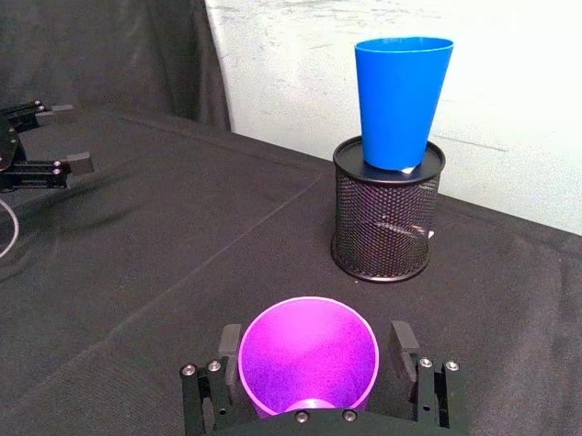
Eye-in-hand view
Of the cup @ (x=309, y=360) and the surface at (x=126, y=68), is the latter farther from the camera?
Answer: Yes
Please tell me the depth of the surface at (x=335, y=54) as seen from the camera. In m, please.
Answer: Its depth is about 0.718 m.
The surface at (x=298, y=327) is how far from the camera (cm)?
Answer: Roughly 16.8 cm from the viewpoint.
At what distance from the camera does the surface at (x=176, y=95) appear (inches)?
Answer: The surface at (x=176, y=95) sits about 35.2 in away.
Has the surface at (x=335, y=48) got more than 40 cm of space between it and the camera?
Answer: Yes
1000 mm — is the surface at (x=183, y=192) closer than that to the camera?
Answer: Yes
